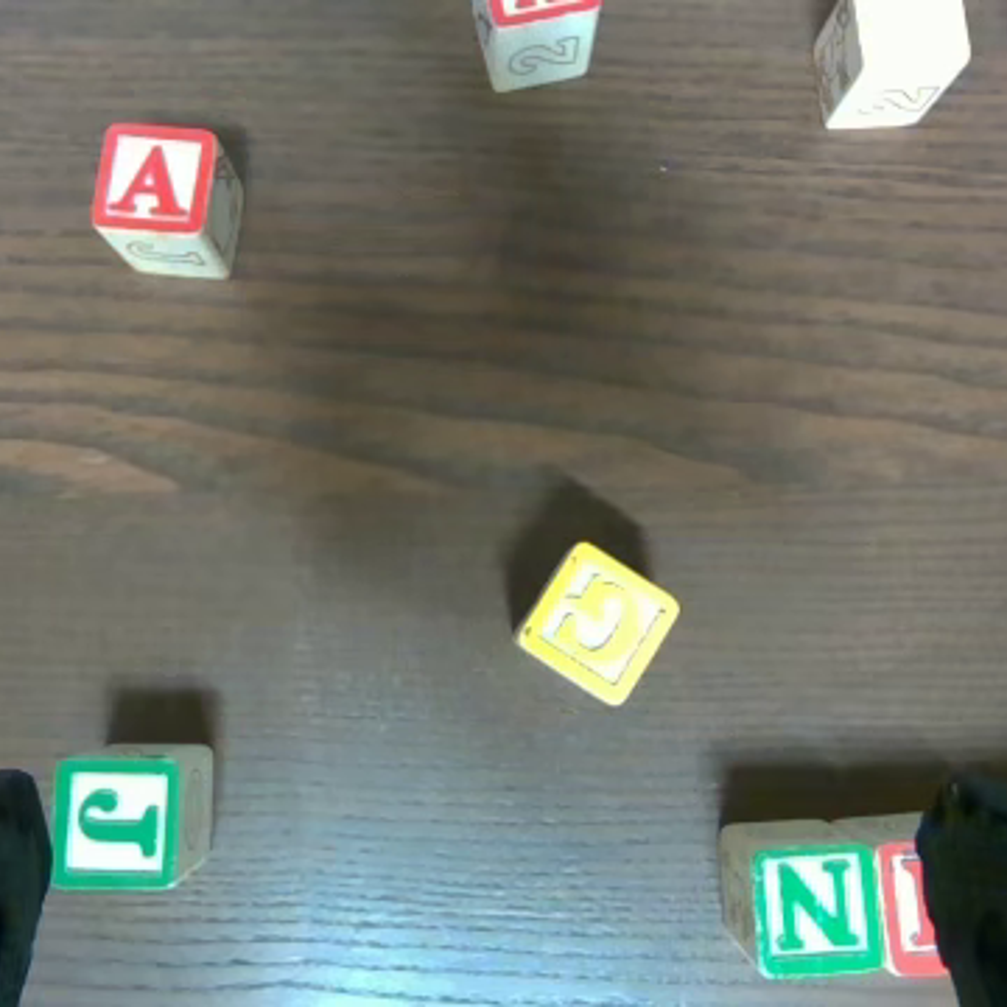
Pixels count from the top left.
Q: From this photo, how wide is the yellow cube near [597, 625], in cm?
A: 3.0
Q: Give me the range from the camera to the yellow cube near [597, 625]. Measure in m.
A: 0.222
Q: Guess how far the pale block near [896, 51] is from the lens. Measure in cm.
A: 24.5
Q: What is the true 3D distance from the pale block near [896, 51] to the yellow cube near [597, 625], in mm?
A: 176
